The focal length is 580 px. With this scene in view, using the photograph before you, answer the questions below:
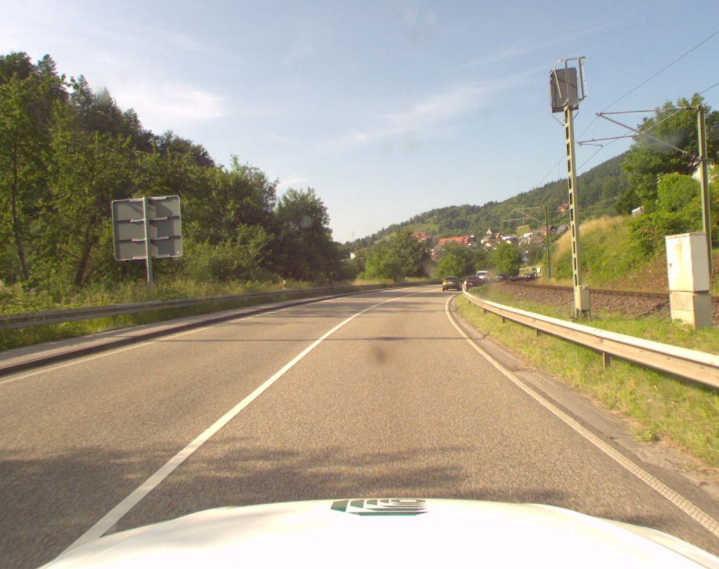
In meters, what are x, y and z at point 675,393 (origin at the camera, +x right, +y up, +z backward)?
(3.44, -1.17, -6.25)

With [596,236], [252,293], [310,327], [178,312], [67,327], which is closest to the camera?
[67,327]

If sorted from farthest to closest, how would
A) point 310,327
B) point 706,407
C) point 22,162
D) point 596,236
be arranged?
point 596,236, point 22,162, point 310,327, point 706,407

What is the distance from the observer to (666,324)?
1017 cm

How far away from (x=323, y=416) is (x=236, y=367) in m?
4.08

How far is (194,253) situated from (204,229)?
7.51 feet

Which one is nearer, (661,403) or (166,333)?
(661,403)

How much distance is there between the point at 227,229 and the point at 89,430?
134 feet

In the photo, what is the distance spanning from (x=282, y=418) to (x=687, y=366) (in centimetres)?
431

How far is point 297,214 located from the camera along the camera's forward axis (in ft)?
161

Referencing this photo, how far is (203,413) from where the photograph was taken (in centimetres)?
678

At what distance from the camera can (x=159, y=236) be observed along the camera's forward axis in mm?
22215

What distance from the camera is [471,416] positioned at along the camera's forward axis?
640 centimetres

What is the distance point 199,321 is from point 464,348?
9.48 m

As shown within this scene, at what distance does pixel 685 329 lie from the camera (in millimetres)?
9546

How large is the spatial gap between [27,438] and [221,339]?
29.2 ft

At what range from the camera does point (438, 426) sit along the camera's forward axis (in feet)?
19.8

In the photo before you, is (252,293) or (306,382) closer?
(306,382)

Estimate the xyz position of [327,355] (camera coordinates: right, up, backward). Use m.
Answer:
(-0.64, -1.40, -11.58)

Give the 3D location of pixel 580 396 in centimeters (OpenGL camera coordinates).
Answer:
(279, -140, -729)

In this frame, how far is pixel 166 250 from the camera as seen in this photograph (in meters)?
22.2

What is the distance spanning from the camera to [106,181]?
28220 millimetres
